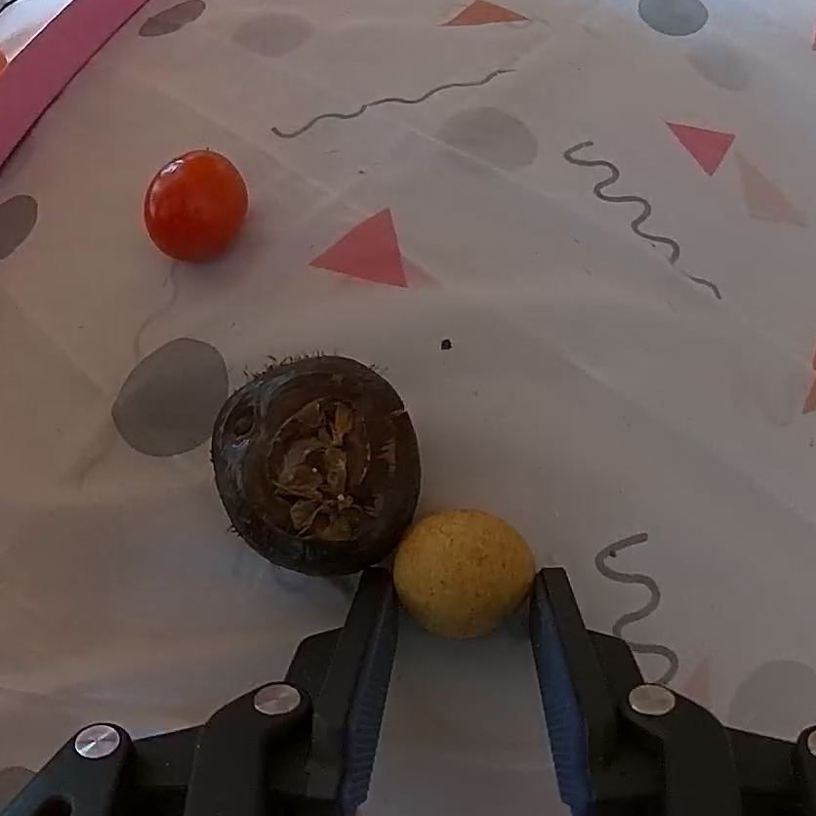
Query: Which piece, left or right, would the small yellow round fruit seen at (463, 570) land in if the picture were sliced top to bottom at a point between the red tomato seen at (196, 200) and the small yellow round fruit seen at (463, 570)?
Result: right
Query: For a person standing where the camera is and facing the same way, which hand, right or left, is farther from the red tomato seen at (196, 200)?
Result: right
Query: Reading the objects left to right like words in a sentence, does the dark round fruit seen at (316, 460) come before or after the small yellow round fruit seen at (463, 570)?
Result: before
